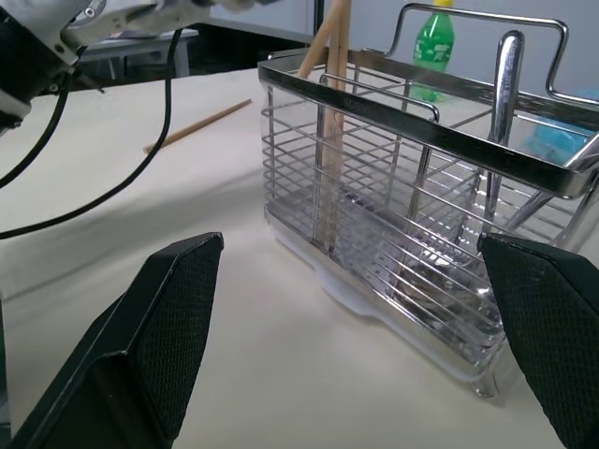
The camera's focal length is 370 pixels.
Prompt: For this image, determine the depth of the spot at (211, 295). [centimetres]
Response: About 9.2 centimetres.

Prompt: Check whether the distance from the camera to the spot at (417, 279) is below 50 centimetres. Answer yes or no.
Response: Yes.

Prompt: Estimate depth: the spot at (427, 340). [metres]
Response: About 0.227 metres.

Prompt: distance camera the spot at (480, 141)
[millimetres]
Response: About 148 millimetres.

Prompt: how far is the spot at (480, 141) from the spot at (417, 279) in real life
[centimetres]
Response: About 9.9 centimetres.

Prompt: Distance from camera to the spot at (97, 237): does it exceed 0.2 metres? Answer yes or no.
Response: Yes.

